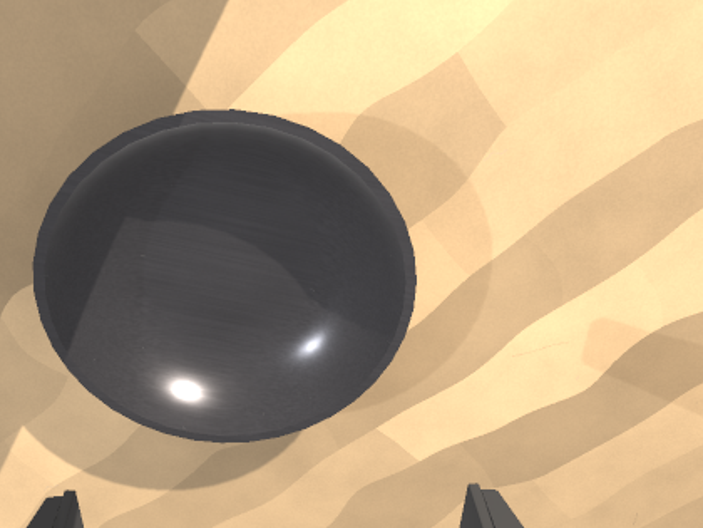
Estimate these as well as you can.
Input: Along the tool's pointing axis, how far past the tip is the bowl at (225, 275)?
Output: Approx. 11.8 cm.
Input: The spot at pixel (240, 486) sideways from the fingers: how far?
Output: 1.1 cm to the left.
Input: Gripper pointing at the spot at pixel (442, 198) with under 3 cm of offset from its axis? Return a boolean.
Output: False
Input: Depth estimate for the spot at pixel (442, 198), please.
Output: Approx. 21.5 cm.
